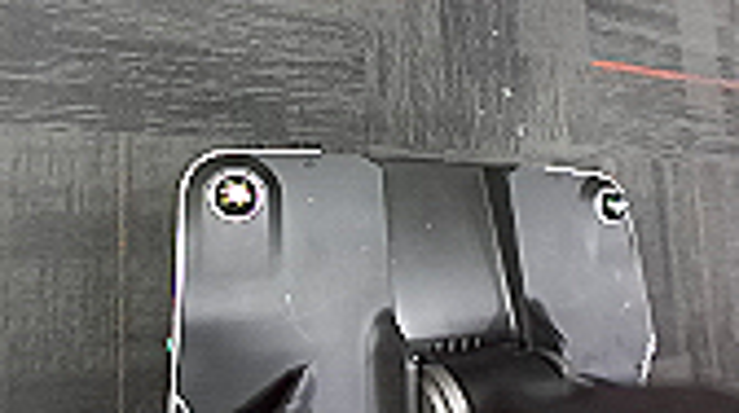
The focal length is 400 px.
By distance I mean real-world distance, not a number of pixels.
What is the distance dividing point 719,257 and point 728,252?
0.135ft

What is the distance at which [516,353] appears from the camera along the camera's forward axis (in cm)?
44.7

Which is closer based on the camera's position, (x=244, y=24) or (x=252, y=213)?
(x=252, y=213)

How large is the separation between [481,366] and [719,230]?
1.17m

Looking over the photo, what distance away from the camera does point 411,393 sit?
404 mm

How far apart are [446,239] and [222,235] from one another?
0.29 metres

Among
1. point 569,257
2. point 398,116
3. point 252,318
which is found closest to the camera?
point 252,318

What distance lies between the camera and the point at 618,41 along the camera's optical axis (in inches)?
41.30

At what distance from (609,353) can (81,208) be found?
31.24 inches

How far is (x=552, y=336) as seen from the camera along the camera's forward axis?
1.672 ft

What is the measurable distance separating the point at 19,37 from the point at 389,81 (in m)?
0.60

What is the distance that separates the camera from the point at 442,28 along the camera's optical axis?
85.2 centimetres

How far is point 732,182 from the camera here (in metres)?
1.17

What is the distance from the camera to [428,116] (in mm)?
826

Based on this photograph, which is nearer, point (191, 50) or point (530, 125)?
point (191, 50)

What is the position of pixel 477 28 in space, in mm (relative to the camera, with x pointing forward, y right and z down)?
(887, 255, -428)

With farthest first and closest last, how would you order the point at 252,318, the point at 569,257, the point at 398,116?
the point at 398,116, the point at 569,257, the point at 252,318

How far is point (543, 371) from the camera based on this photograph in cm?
41.2

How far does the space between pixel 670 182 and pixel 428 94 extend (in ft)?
2.52

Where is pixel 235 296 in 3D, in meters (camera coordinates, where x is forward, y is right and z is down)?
(0.399, -0.131, 0.080)

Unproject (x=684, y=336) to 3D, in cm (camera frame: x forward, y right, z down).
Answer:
(105.0, 85.9, 31.9)

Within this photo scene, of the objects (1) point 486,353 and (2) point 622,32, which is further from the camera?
(2) point 622,32

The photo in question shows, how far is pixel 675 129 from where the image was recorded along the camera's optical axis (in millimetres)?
1102
